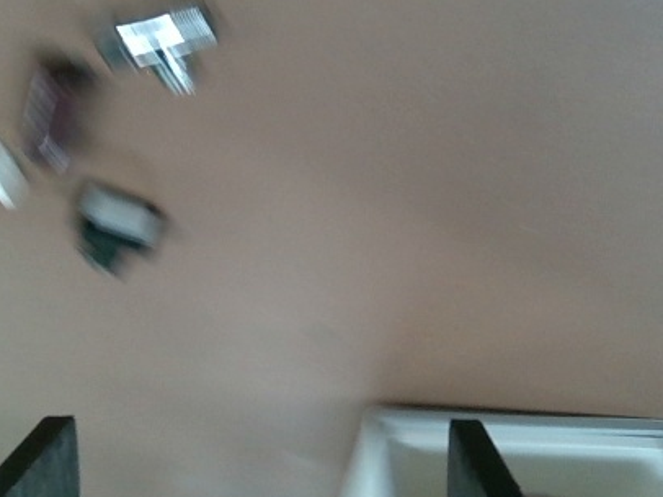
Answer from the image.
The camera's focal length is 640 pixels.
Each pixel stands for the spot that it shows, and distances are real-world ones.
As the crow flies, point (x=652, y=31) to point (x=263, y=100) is twenty-one centimetres.
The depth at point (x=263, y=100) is thirty-five centimetres.
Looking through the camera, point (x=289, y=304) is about forty-seven centimetres away.
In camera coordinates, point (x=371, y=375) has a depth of fifty-four centimetres.
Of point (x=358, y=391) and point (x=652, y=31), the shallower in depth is point (x=652, y=31).
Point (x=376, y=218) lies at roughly forty-two centimetres from the camera.
